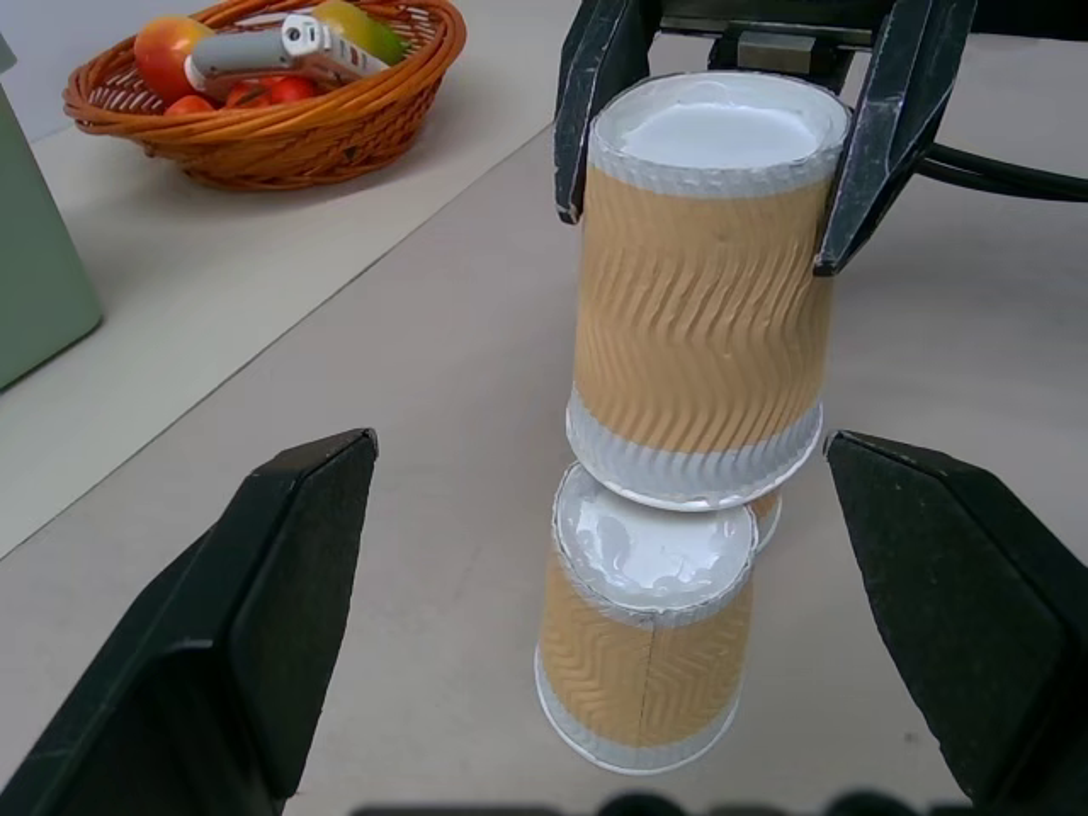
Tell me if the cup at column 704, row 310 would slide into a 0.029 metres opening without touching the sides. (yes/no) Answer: No
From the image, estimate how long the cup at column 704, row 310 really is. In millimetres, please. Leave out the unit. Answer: 92
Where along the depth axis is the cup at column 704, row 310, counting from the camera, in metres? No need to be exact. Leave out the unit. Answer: 0.13
